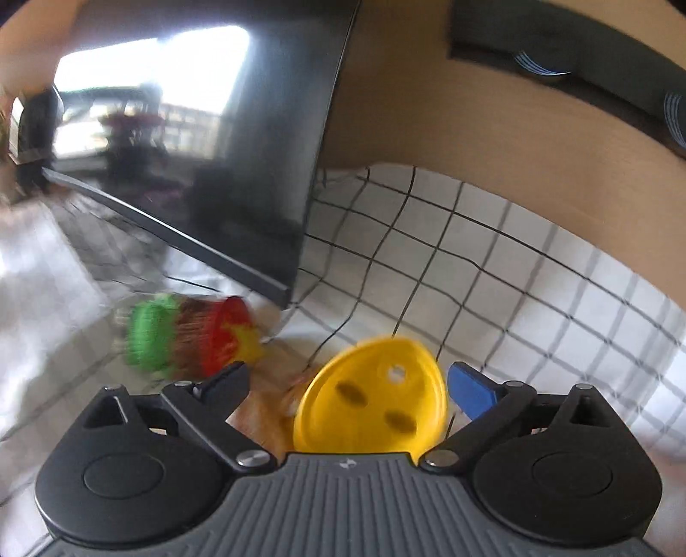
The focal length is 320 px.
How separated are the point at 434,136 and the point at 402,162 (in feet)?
0.137

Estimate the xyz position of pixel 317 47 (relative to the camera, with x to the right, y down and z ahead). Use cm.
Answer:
(-1.9, -16.0, 16.4)

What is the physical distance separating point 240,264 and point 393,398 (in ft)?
0.490

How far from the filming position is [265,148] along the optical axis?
8.05 inches

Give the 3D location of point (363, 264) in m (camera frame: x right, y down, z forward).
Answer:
(0.015, -0.025, 0.299)

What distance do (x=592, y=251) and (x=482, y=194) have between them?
117mm

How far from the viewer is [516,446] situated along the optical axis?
0.182 feet

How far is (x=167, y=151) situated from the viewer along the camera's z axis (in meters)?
0.252

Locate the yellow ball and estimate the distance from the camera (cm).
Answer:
(373, 398), 19.4 cm

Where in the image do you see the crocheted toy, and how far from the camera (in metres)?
[188, 338], 0.221 metres

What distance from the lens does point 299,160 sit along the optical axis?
19.6cm

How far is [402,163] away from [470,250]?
0.362 feet

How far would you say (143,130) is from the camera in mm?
261

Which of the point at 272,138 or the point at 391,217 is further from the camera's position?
the point at 391,217

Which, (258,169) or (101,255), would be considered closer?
(258,169)

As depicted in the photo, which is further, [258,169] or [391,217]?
[391,217]

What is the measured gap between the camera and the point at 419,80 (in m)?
0.258

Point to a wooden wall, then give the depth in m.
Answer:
(471, 128), 0.255 m

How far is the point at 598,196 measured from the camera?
21.2 centimetres

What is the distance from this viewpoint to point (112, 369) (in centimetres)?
20.9
